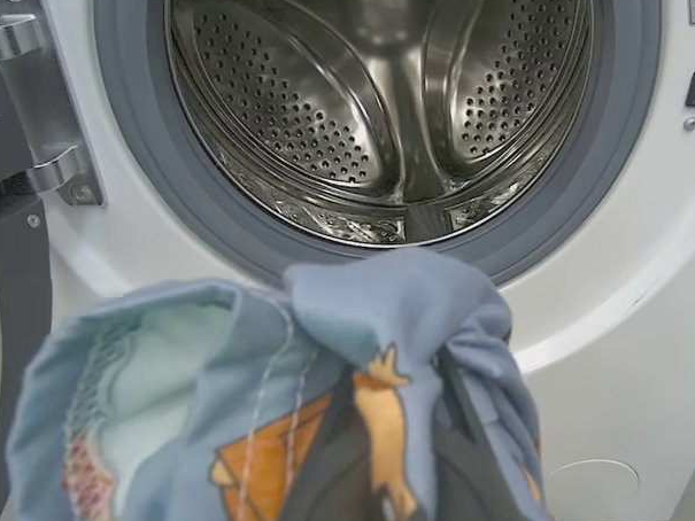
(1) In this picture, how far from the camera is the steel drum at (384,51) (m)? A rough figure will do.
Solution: It's about 0.61 m away.
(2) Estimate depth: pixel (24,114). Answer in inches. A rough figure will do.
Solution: Its depth is about 12 in.
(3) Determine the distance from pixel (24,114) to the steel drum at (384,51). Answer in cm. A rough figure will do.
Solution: They're about 39 cm apart.
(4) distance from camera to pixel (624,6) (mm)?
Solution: Estimated at 288 mm.
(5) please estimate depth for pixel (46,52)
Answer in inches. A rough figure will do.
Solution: It's about 12 in away.
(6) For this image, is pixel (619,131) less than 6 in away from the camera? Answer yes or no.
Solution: no
